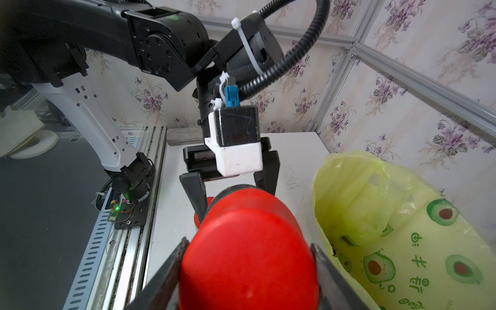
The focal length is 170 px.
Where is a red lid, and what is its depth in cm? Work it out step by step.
Pixel: (248, 265)
Edge pixels: (186, 249), (309, 248)
Size in pixels = √((309 − 186)² + (249 − 248)²) = 123 px
Real size ≈ 5.5 cm
Depth = focal length × real size / size in pixels = 170 × 5.5 / 123 = 7.6 cm
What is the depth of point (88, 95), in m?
0.32
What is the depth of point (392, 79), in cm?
57.0
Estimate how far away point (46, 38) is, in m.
0.25
